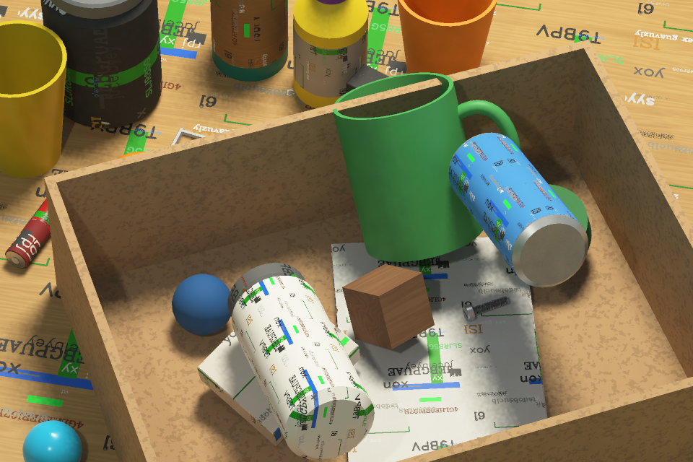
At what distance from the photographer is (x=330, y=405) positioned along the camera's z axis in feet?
5.52

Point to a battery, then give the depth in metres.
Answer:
[29,238], 1.908 metres

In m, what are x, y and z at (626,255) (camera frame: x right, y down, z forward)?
(0.201, 0.017, 1.917)

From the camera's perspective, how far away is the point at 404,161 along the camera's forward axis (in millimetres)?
1823

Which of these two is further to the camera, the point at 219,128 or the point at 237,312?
the point at 219,128

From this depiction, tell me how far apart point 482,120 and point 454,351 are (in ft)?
0.58

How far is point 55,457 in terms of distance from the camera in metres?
1.77

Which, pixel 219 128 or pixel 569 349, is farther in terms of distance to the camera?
pixel 219 128

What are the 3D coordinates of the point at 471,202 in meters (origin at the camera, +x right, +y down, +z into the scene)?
(0.084, -0.019, 1.791)

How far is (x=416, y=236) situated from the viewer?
1.84 m

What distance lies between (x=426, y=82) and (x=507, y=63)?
0.06 m

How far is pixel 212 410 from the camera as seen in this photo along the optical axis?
183.5 cm

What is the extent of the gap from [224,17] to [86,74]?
115 millimetres

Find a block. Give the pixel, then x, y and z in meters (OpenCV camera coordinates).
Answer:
[388, 306], at (0.029, 0.051, 1.814)

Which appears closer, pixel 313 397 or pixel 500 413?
pixel 313 397

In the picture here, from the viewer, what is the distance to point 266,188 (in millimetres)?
1891

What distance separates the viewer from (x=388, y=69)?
6.685ft

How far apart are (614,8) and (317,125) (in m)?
0.34

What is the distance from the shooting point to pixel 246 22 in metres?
1.98
